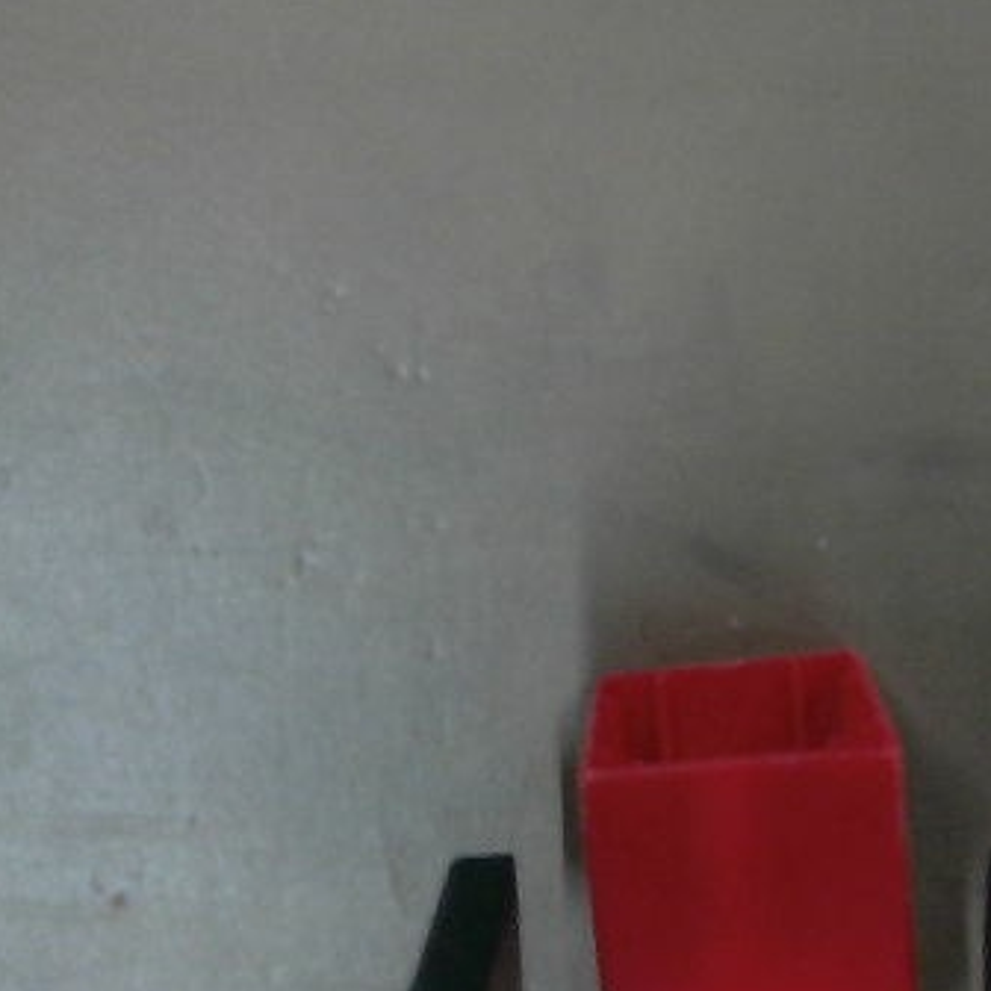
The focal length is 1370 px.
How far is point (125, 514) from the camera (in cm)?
16.1
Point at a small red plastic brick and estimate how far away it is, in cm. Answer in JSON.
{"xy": [744, 786], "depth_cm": 13.2}
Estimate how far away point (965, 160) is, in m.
0.152
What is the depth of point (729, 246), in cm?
15.5
